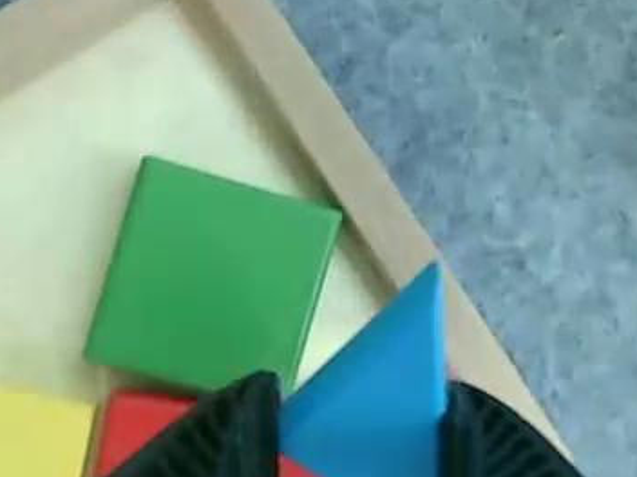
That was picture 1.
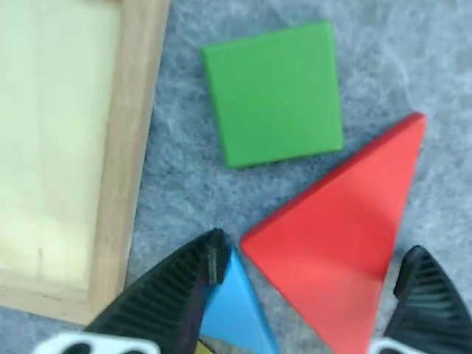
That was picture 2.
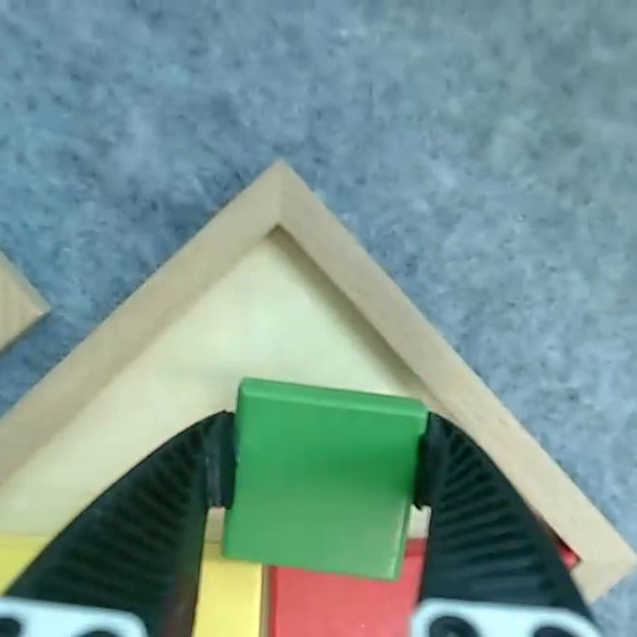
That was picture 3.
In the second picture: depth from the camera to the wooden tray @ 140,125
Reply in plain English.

Its depth is about 10 cm.

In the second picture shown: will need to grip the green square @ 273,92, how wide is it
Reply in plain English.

3 cm or so.

